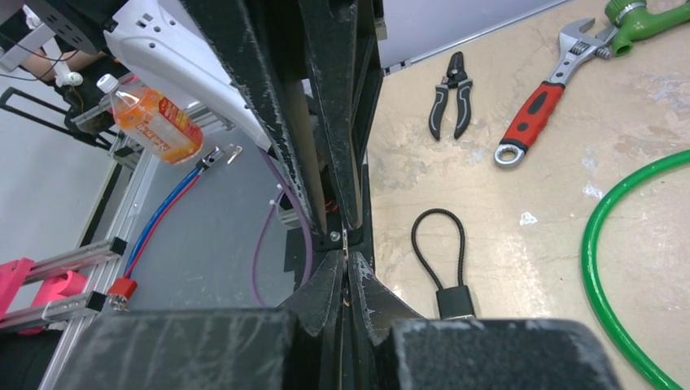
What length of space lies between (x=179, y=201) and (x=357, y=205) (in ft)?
2.09

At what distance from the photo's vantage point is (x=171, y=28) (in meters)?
0.36

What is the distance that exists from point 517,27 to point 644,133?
26.7cm

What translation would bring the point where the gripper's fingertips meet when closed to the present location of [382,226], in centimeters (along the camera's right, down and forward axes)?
(4.1, 0.8, 31.0)

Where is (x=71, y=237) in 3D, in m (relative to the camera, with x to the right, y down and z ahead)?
(-1.847, 0.250, 2.300)

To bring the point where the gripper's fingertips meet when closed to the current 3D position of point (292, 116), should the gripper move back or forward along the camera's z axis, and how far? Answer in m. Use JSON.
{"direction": "back", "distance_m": 0.025}

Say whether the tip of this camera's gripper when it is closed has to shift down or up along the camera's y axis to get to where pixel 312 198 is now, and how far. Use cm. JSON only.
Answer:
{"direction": "up", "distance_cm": 2.7}

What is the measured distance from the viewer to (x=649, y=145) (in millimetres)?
363

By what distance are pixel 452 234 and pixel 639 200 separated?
7.16 inches

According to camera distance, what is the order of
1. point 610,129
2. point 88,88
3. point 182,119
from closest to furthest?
point 610,129 < point 182,119 < point 88,88

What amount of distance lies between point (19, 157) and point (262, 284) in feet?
8.40

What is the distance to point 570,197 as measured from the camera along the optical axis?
0.37 m

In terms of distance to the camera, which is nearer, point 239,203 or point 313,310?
point 313,310

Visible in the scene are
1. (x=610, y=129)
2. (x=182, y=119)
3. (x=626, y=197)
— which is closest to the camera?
(x=626, y=197)

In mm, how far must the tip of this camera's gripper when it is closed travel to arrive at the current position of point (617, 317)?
286

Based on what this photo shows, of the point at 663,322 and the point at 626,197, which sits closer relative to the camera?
the point at 663,322

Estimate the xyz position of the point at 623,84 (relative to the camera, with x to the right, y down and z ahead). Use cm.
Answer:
(32.1, -13.6, 41.2)

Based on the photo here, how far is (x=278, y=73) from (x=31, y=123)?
9.786ft

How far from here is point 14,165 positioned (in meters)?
2.11

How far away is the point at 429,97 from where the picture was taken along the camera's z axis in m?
0.54

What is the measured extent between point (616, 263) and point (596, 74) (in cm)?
25.3

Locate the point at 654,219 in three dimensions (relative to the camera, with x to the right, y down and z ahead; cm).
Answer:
(28.3, 1.9, 32.7)

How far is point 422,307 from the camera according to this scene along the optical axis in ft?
1.24

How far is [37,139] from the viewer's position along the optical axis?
7.412 feet

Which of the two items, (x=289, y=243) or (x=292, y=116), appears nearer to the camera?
(x=292, y=116)

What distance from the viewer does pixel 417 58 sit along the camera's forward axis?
639mm

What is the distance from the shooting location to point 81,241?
2331 mm
